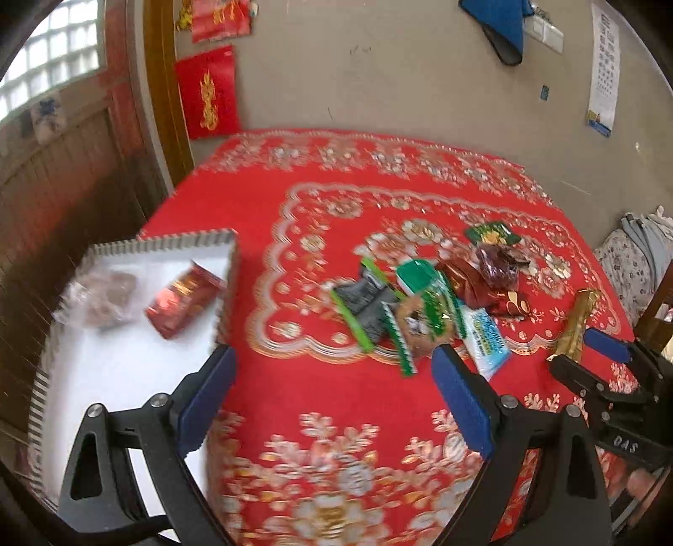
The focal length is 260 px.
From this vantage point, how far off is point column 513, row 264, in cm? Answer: 25.0
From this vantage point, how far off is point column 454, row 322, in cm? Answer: 20.8
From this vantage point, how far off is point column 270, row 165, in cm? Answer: 43.0
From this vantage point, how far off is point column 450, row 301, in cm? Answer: 20.8
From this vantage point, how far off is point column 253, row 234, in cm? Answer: 30.4
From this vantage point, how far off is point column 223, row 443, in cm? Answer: 15.2
